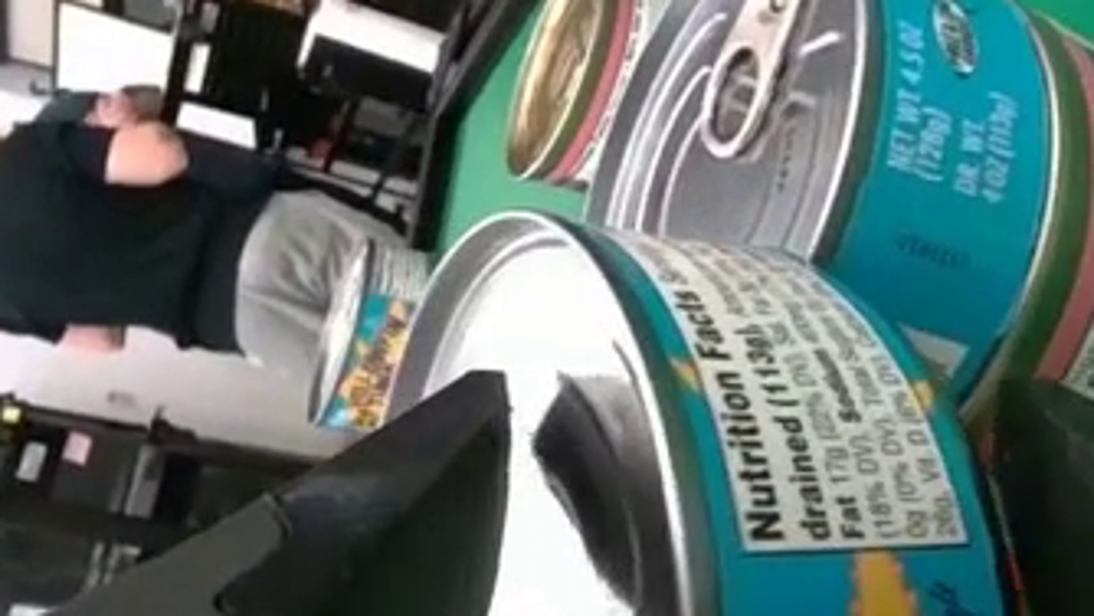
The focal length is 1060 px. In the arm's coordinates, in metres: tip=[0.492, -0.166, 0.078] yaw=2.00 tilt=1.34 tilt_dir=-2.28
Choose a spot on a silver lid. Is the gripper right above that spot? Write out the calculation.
Silver lid: pixel (748, 109)
Where the gripper would land: (755, 428)
Error right in the picture ≈ -0.004 m
Error up in the picture ≈ 0.057 m
Picture right, in the arm's axes = (cos(yaw), sin(yaw)) = (cos(2.00), sin(2.00)) = (-0.416, 0.909)
Picture up, in the arm's axes = (-sin(yaw), cos(yaw)) = (-0.909, -0.416)
Move = error right · picture right + error up · picture up = -0.004 · (-0.416, 0.909) + 0.057 · (-0.909, -0.416) = (-0.050, -0.027) m
New position = tip + move = (0.492, -0.166) + (-0.050, -0.027) = (0.442, -0.193) m
Length of the move = √((-0.050)² + (-0.027)²) = 0.057 m
Lined up (within 0.02 m)? 0.057 ≥ 0.02, so no
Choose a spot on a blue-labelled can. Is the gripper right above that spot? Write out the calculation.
Blue-labelled can: pixel (856, 122)
Where the gripper would land: (755, 428)
Error right in the picture ≈ 0.016 m
Error up in the picture ≈ 0.037 m
Picture right, in the arm's axes = (cos(yaw), sin(yaw)) = (cos(2.00), sin(2.00)) = (-0.416, 0.909)
Picture up, in the arm's axes = (-sin(yaw), cos(yaw)) = (-0.909, -0.416)
Move = error right · picture right + error up · picture up = 0.016 · (-0.416, 0.909) + 0.037 · (-0.909, -0.416) = (-0.040, -0.001) m
New position = tip + move = (0.492, -0.166) + (-0.040, -0.001) = (0.452, -0.167) m
Length of the move = √((-0.040)² + (-0.001)²) = 0.040 m
Lined up (within 0.02 m)? 0.040 ≥ 0.02, so no
